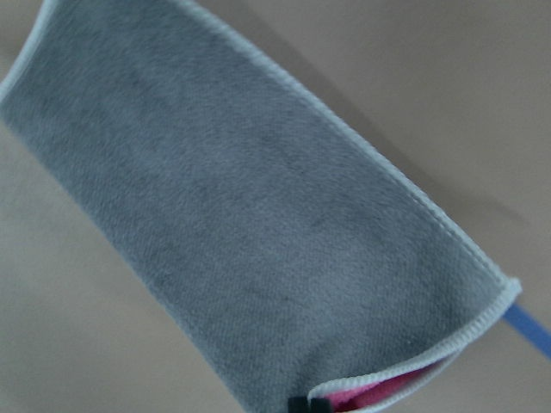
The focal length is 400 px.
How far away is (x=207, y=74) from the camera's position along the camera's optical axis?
0.192 meters

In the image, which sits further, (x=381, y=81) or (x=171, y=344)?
(x=171, y=344)

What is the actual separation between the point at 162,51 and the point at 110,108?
0.138 ft

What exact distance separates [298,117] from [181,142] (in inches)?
2.43

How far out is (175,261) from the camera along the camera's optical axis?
0.697ft

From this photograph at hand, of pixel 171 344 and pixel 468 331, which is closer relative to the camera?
pixel 468 331

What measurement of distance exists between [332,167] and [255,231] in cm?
5.1

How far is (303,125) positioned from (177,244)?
0.091m

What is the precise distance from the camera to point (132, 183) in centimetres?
21.2

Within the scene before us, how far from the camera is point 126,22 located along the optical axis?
19.3 cm

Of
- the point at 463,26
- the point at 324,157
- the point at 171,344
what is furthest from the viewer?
the point at 171,344

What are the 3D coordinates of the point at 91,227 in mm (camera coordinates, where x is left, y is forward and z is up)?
(108, 234, -13)

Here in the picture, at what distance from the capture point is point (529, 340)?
0.192m

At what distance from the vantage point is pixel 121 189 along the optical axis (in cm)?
21.3

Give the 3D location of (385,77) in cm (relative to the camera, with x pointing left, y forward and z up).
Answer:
(-4.7, 17.1, 5.5)

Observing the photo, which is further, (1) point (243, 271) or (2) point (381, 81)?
(1) point (243, 271)

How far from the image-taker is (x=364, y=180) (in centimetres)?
18.6

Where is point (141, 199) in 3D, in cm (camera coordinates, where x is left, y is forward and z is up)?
(7.1, 21.2, 0.3)

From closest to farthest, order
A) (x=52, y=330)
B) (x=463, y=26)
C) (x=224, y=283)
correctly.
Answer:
(x=463, y=26) < (x=224, y=283) < (x=52, y=330)

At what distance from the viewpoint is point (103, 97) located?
0.680 ft

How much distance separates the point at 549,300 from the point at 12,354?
1.111ft

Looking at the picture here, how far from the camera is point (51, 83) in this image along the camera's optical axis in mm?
210

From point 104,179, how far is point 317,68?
0.126 meters
